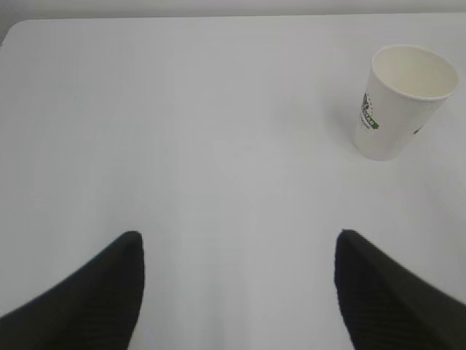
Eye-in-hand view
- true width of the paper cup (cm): 8
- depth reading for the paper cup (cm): 36
